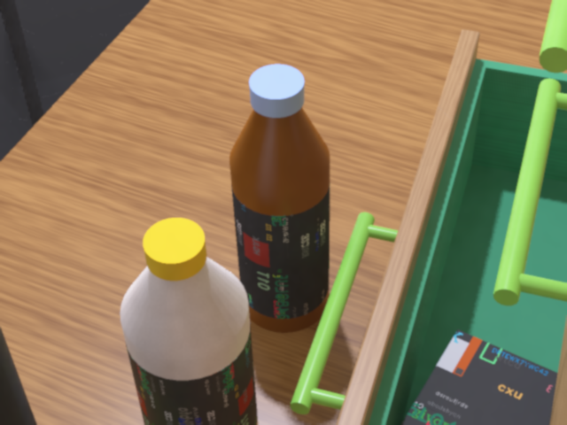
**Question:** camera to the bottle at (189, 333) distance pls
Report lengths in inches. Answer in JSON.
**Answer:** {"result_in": 20.0}

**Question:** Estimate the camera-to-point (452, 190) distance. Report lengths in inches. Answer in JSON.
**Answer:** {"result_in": 24.5}

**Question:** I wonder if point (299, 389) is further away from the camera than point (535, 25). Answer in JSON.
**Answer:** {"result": false}

